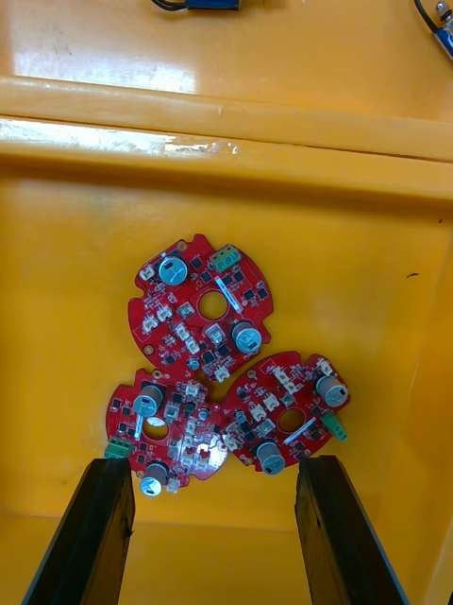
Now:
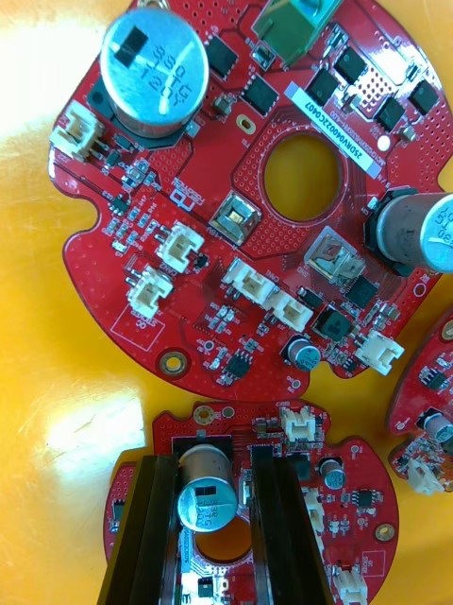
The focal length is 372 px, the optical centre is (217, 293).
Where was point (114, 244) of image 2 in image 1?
[145, 305]
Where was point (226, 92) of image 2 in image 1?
[195, 272]
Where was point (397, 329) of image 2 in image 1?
[233, 369]
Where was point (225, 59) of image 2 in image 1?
[198, 264]
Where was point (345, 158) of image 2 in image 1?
[229, 303]
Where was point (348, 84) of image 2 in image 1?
[236, 281]
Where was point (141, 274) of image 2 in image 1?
[149, 317]
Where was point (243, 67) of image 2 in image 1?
[203, 267]
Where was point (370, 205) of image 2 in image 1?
[234, 321]
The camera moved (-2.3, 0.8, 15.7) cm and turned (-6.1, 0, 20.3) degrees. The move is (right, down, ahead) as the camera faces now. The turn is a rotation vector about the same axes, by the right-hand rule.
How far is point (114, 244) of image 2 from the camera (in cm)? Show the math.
Match in image 1: (145, 305)
Lens distortion: small
With the camera's turn undone = (145, 305) rotated by (6.1, 0, -20.3) degrees = (147, 290)
Shift in y = 290 - 244 = 46 px
Pixels from centre = 290 - 293 = -3 px
Depth = (focal length · move down - pixels from centre · move ahead) / shift = (372 · 0.8 - (-3) · 15.7) / 46 = (297.6 - (-47.1)) / 46 = 344.7 / 46 = 7.5 cm
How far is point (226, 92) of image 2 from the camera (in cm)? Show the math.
Match in image 1: (195, 272)
Lens distortion: small
With the camera's turn undone = (195, 272) rotated by (6.1, 0, -20.3) degrees = (182, 242)
Shift in y = 242 - 92 = 150 px
Pixels from centre = 242 - 293 = -51 px
Depth = (focal length · move down - pixels from centre · move ahead) / shift = (372 · 0.8 - (-51) · 15.7) / 150 = (297.6 - (-800.7)) / 150 = 1098.3 / 150 = 7.3 cm
